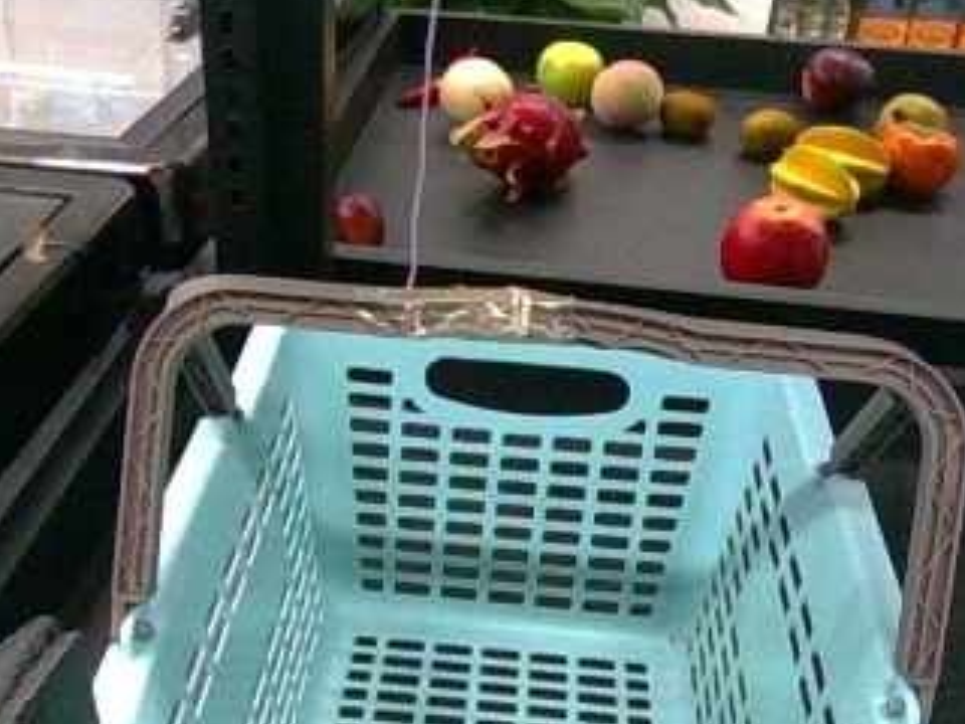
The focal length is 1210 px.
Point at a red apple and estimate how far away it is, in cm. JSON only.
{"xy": [773, 236], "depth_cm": 107.3}
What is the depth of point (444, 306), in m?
0.41
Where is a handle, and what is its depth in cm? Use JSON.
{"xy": [218, 303], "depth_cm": 41.6}
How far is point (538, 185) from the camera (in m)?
1.25
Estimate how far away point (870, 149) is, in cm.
129.1
